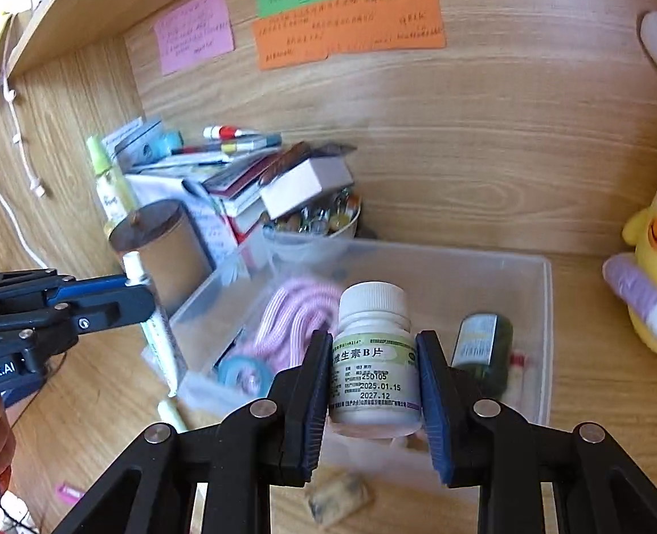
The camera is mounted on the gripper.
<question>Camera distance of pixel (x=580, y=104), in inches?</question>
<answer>8.8</answer>
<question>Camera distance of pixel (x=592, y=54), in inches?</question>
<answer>7.5</answer>
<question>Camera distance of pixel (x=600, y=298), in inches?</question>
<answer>10.0</answer>
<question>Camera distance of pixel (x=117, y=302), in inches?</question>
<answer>5.8</answer>
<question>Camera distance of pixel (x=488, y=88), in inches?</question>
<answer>10.3</answer>
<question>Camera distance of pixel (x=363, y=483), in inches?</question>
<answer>7.6</answer>
